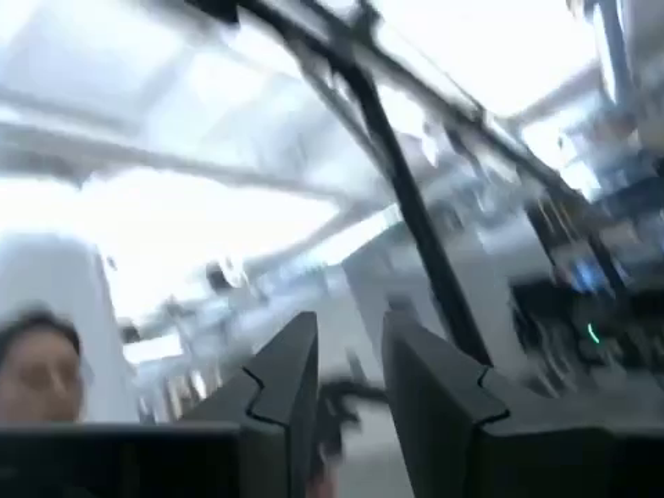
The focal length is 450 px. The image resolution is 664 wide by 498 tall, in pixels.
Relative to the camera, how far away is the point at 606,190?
472.4cm

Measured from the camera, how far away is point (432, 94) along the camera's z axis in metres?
2.07

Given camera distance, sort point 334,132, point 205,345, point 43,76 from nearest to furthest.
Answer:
point 43,76 → point 334,132 → point 205,345

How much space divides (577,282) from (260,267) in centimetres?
350.1

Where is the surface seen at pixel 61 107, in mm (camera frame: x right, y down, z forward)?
(-1464, -767, 2345)

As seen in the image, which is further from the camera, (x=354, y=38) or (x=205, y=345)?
(x=205, y=345)

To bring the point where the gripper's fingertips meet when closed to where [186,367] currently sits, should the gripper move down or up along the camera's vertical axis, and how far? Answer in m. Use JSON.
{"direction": "down", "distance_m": 1.306}

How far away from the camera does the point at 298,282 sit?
5.49m

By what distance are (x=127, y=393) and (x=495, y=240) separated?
4113mm

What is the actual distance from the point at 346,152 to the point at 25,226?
2565 millimetres

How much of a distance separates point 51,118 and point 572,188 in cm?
478.7

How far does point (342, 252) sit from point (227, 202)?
1839 millimetres

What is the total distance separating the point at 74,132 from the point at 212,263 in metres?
2.73

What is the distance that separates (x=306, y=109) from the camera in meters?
3.31

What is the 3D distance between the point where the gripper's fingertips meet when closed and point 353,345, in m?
5.27

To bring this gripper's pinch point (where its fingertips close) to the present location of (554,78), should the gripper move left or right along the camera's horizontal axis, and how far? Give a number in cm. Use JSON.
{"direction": "right", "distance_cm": 183.7}

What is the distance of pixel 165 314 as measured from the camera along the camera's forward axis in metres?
4.86

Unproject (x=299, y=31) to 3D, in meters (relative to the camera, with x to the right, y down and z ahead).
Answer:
(-0.051, -0.339, 0.693)

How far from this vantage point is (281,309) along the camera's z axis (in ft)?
17.67

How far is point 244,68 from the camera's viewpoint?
8.853 ft

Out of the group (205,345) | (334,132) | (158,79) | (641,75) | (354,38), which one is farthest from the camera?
(205,345)

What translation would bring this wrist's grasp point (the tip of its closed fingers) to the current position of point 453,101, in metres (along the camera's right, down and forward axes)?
(0.581, -0.738, 2.101)

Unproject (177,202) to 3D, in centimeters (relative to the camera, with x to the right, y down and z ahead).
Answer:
(-129.7, -38.8, 369.8)

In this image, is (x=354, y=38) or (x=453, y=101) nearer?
(x=354, y=38)

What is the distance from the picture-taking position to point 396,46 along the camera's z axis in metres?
1.69

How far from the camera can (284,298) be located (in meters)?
5.42

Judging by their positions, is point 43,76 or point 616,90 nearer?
point 43,76
